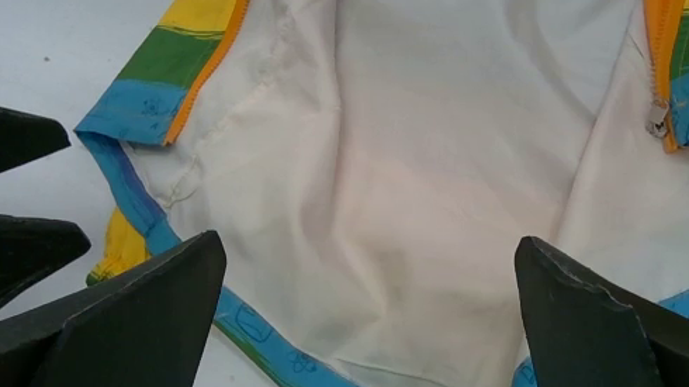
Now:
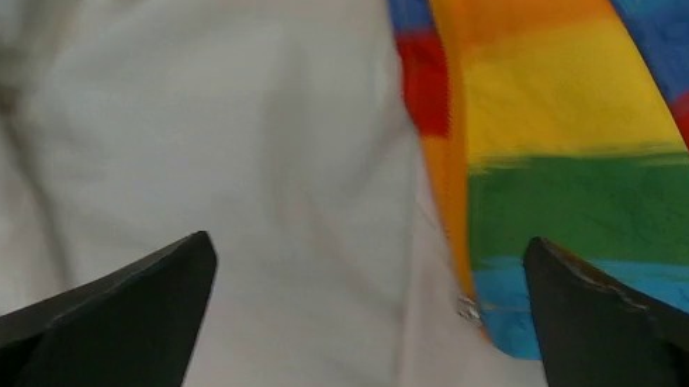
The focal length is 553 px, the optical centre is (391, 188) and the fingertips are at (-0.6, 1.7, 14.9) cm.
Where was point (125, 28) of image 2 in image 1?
out of view
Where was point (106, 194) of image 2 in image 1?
out of view
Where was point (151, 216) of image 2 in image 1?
[412, 10]
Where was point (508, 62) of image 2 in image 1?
out of view
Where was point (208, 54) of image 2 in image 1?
out of view
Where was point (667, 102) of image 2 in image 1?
out of view
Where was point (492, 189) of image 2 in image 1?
out of view
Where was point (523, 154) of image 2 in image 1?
out of view
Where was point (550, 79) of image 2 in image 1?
out of view
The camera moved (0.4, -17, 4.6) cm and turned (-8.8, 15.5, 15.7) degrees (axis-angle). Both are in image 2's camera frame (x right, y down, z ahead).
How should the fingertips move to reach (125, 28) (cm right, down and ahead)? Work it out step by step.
Same point in image 1: out of view, so can't triangulate
Estimated depth ≈ 29.5 cm
Right of the camera = (x − centre x) × depth ÷ focal length = (125 − 391) × 29.5 ÷ 553 = -14.2 cm
Down from the camera = (y − centre y) × depth ÷ focal length = (28 − 188) × 29.5 ÷ 553 = -8.5 cm
Offset = (right, down, depth) − fingertips = (-14.2, -8.5, 29.5) − (-0.6, 1.7, 14.9) = (-13.6, -10.2, 14.6) cm
Would the fingertips close on that exact spot? no
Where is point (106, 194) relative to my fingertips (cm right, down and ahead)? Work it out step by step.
Same point in image 1: out of view, so can't triangulate
Estimated depth ≈ 28.4 cm
Right of the camera ≈ -14.8 cm
Down from the camera ≈ 0.3 cm
Offset = (right, down, depth) − fingertips = (-14.8, 0.3, 28.4) − (-0.6, 1.7, 14.9) = (-14.2, -1.4, 13.5) cm
Would the fingertips close on that exact spot? no
